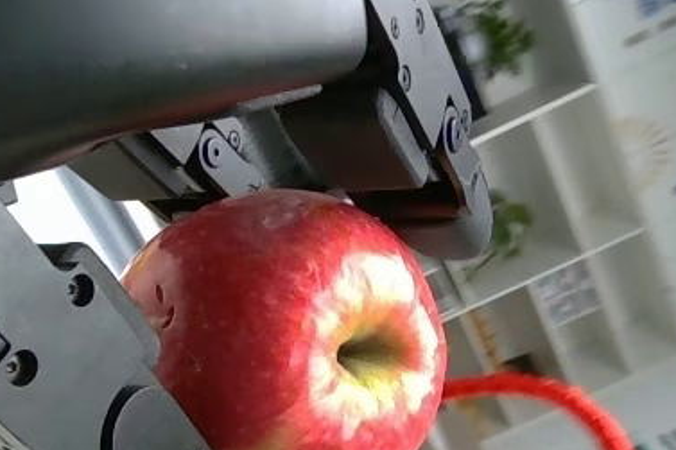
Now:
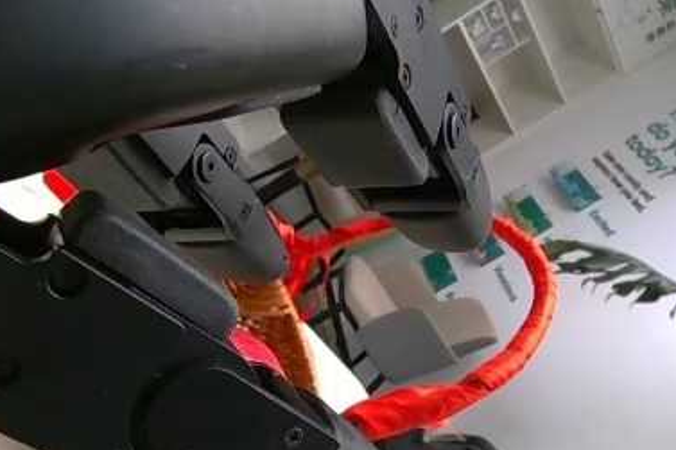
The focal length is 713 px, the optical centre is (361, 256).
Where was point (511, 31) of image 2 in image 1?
[581, 297]
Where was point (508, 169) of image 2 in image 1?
[569, 434]
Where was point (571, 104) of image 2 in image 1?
[637, 377]
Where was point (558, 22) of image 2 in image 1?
[628, 295]
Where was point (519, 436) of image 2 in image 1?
out of view
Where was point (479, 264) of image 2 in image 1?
out of view
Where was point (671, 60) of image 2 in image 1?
out of view
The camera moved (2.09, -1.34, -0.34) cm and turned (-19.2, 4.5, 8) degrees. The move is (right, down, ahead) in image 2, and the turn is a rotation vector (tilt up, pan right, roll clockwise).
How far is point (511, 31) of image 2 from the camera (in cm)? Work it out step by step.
Match in image 1: (581, 297)
Lens distortion: small
Without the rotation = (581, 297) rotated by (19.2, -4.5, -8) degrees = (516, 27)
Shift in x = 516 − 511 = 5 px, too small to triangulate
Depth by eye ≈ 393.0 cm
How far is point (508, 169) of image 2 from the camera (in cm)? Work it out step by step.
Match in image 1: (569, 434)
Lens distortion: small
Without the rotation = (569, 434) rotated by (19.2, -4.5, -8) degrees = (511, 165)
Shift in y = 165 − 169 = -4 px, too small to triangulate
Depth by eye ≈ 401.2 cm
